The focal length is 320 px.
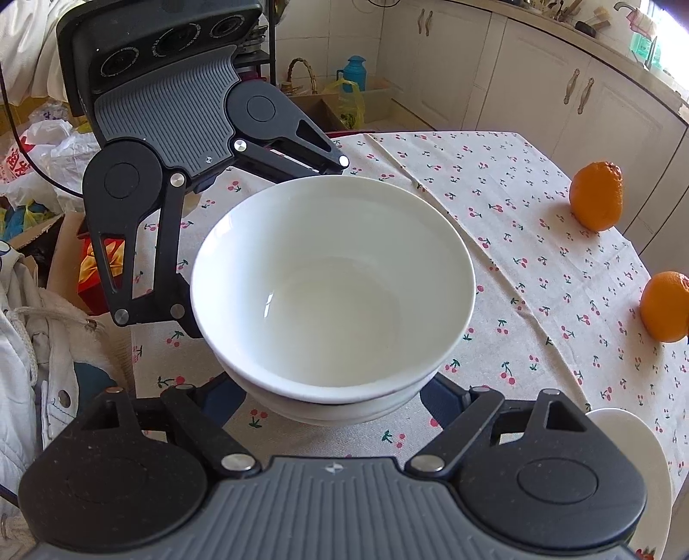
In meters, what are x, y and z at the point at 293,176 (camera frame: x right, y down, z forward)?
(-0.023, -0.067, 0.171)

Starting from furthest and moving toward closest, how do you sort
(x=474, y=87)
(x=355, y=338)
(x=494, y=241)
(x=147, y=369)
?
(x=474, y=87), (x=494, y=241), (x=147, y=369), (x=355, y=338)

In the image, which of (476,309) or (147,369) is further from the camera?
(476,309)

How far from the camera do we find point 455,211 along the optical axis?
298mm

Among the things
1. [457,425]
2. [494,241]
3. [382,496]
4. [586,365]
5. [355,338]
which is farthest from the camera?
[494,241]

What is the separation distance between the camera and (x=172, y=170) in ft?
0.438

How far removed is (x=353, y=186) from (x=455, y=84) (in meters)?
1.409

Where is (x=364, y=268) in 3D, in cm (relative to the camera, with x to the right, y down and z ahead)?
(1.5, -1.4, 15.7)

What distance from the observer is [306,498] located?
45mm

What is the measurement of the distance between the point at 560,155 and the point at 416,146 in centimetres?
85.4

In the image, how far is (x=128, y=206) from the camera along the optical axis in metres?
0.121

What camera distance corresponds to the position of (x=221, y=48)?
12.2 centimetres

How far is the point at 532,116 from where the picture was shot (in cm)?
85.0

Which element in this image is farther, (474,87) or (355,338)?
(474,87)

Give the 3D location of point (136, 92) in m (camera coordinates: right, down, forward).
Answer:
(-0.095, -0.098, 0.109)

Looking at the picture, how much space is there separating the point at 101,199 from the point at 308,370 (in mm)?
122

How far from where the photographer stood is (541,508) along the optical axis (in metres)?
0.037

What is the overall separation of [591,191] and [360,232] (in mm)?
339

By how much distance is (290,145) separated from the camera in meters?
0.171

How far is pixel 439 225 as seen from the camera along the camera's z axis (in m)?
0.129

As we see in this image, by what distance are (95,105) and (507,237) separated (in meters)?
0.343

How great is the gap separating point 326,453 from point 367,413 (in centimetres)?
8.9

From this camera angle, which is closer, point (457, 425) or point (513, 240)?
point (457, 425)
